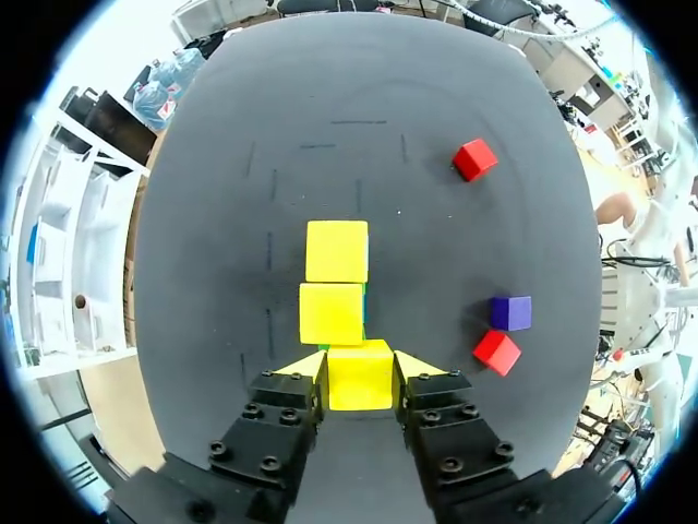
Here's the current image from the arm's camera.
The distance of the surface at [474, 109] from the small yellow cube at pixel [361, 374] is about 32.4 centimeters.
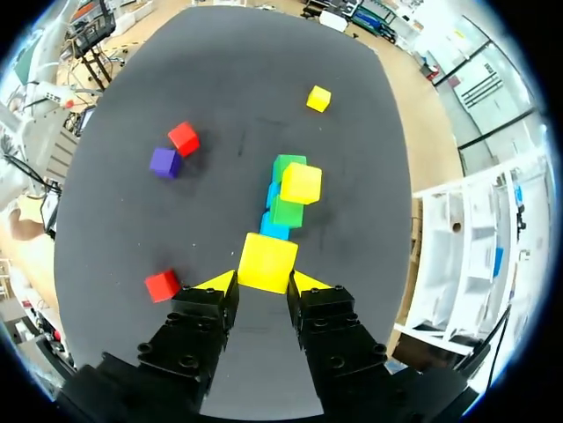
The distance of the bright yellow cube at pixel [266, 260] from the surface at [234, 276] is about 2.1 centimeters.
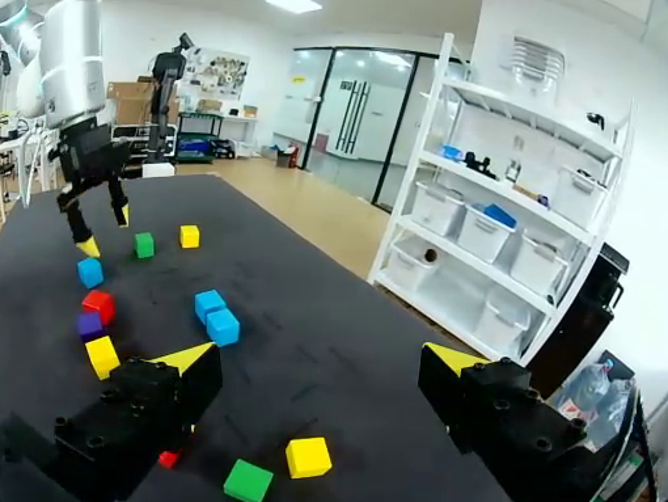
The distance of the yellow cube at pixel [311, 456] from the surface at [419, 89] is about 362.6 centimeters.
